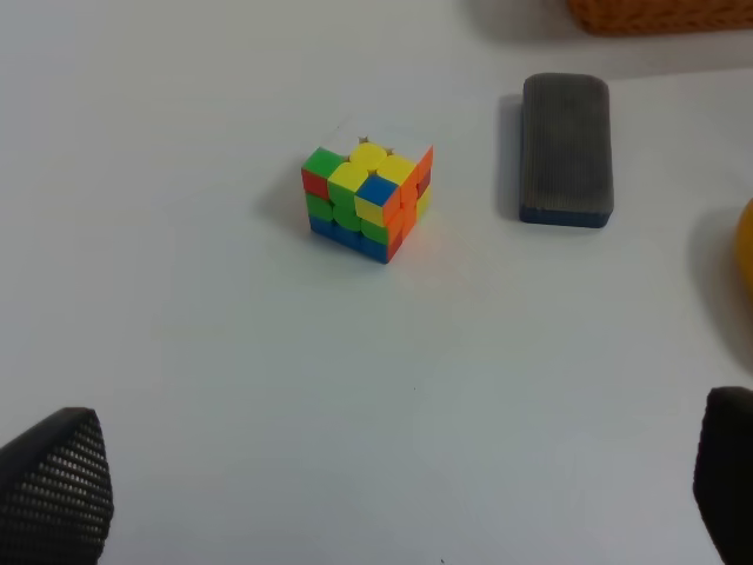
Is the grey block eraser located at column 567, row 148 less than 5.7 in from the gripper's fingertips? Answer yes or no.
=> No
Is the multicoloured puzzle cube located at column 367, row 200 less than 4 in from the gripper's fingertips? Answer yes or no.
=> No
